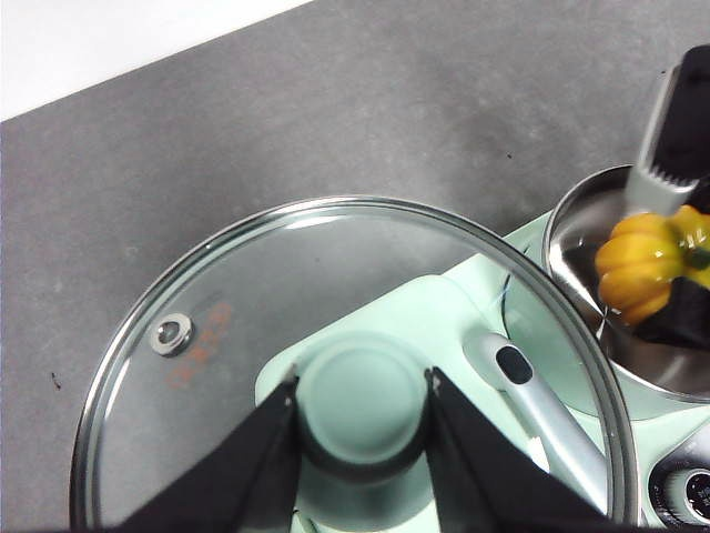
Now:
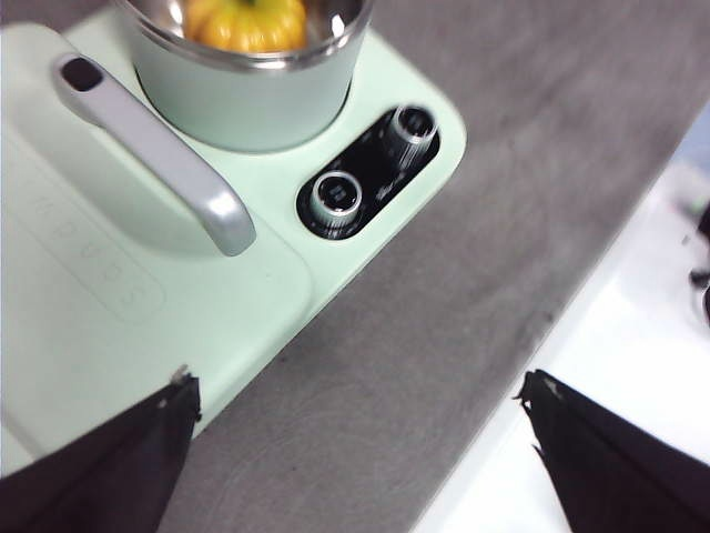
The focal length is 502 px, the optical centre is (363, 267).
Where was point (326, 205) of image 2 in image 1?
[692, 506]
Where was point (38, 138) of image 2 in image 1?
hidden
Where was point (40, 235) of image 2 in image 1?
hidden
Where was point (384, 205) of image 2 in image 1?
out of view
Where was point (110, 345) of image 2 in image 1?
out of view
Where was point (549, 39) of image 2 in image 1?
out of view
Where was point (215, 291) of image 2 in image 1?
out of view
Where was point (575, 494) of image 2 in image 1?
on the gripper
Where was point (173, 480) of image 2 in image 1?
on the gripper
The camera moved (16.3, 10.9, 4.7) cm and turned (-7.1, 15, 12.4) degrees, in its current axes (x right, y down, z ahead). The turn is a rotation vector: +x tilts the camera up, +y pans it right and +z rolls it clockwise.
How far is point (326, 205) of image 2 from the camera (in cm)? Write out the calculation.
In image 1: (692, 506)
Lens distortion: small
Corrected for the turn = (692, 506) rotated by (7.1, -15, -12.4) degrees = (550, 359)
Shift in x = 550 − 326 = 224 px
Pixels from centre = 550 − 363 = 187 px
Depth = (focal length × move right − pixels from centre × move ahead) / shift = (502 × 16.3 − 187 × 4.7) / 224 = (8182.6 − 878.9) / 224 = 7303.7 / 224 = 32.6 cm
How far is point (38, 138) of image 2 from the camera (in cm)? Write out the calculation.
In image 1: hidden, so can't triangulate
Depth ≈ 28.9 cm
